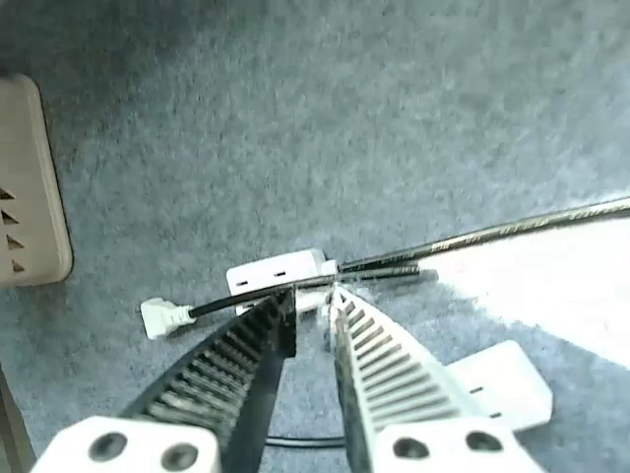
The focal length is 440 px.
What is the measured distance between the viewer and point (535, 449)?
7.60 inches

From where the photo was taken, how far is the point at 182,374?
0.302 feet

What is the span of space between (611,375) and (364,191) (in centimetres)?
12.6

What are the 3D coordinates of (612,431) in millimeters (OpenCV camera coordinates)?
(121, 79, 180)

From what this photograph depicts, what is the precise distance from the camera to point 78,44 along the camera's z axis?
267 mm

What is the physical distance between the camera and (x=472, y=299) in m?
0.195

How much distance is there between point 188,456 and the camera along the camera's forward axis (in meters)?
0.073

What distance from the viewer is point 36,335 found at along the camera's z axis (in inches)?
12.66

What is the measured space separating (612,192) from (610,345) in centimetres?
6.0

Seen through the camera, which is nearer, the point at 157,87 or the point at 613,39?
the point at 613,39

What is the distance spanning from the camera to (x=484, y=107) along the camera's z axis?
0.601 ft

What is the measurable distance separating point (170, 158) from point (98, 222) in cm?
7.1

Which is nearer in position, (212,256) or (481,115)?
(481,115)

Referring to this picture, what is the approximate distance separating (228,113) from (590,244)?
0.578ft

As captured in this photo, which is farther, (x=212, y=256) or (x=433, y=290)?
(x=212, y=256)

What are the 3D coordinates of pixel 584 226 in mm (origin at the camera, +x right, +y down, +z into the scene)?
(105, -4, 175)

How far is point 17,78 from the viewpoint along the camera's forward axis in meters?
0.282

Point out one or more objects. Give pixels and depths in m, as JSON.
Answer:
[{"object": "small white outlet block", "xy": [278, 273], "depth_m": 0.212}, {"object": "loose white two-prong plug", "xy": [158, 317], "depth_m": 0.249}, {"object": "beige slotted block", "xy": [30, 188], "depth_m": 0.280}]
